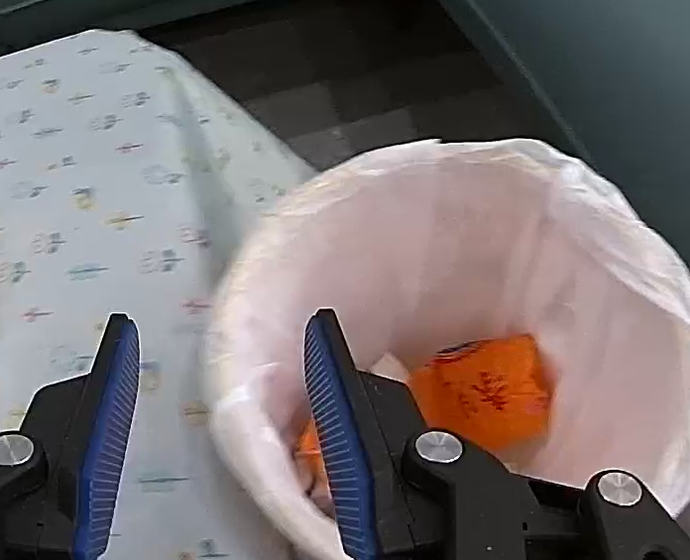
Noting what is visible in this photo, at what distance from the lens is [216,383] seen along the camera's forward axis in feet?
0.891

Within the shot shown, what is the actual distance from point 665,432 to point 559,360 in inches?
5.25

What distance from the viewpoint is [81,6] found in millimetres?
787

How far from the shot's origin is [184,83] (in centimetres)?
46.9

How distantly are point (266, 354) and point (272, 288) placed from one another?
0.036m

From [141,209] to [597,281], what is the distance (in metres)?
0.282

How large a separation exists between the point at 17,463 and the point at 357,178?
11.35 inches

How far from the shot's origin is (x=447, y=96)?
1.047 m

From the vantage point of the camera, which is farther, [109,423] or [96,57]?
[96,57]

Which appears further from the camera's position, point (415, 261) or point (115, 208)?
point (415, 261)

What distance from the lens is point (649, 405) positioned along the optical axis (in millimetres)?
307

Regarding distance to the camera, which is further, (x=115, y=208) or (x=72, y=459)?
(x=115, y=208)

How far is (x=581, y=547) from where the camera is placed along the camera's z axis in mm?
78

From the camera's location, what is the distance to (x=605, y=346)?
14.24 inches

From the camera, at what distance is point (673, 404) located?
0.918 feet

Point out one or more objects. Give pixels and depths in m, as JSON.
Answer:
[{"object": "bin", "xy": [624, 230], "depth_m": 0.325}]

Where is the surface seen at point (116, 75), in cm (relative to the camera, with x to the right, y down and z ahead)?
(-17.6, -15.8, 43.8)

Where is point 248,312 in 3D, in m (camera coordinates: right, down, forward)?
(-0.047, 0.016, 0.302)
